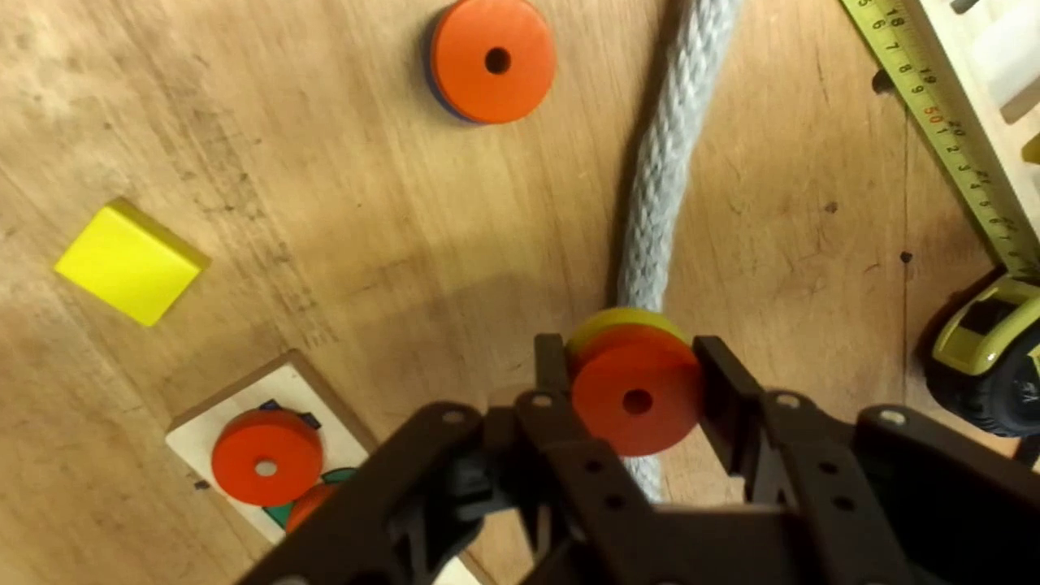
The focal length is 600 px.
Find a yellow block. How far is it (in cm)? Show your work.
Position in the image: (127, 258)
Endpoints: (106, 301), (159, 224)
Span in the image = √((159 − 106)² + (301 − 224)²) = 93 px
True span ≈ 3.0 cm
Distance = focal length × true span ÷ span in the image = 600 × 3.0 ÷ 93 = 19.4 cm
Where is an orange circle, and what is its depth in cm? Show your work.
Position in the image: (492, 37)
Endpoints: (431, 61), (555, 61)
Span in the image = 555 − 431 = 124 px
True span ≈ 3.7 cm
Distance = focal length × true span ÷ span in the image = 600 × 3.7 ÷ 124 = 17.9 cm
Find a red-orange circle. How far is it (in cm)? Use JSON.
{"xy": [634, 370], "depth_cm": 14.6}
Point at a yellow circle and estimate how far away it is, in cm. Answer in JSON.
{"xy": [619, 315], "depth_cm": 16.0}
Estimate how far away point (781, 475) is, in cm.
10.2
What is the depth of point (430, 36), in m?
0.19
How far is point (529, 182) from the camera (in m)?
0.21
